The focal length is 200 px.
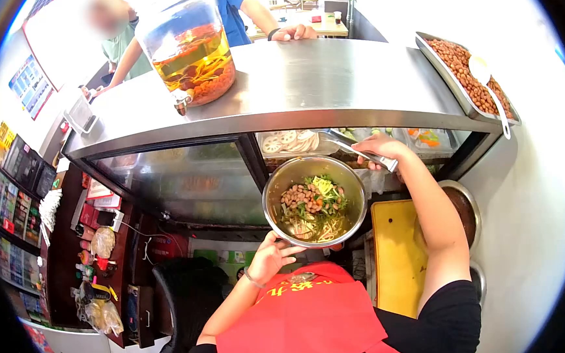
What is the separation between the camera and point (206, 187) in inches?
33.16

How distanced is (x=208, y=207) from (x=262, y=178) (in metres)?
0.63

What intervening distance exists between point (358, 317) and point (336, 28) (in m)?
2.07

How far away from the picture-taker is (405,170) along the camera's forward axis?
13.06 inches

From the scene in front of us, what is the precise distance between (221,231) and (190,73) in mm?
1040

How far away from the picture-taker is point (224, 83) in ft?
1.06

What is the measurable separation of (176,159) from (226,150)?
19.9cm

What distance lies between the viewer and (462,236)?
9.35 inches

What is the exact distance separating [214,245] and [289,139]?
3.841 ft

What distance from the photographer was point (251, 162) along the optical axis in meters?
0.46

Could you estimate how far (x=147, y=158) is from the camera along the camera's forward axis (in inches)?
24.69

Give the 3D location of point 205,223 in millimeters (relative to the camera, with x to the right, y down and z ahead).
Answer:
(-477, 295, 1160)

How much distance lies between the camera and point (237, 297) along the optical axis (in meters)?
0.35

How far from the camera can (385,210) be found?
2.165 ft

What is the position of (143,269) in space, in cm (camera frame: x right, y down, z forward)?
(-73.1, 50.1, 78.4)

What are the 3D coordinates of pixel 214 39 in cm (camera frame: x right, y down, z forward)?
(-10.9, -21.6, 24.8)

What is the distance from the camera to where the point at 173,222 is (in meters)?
1.11
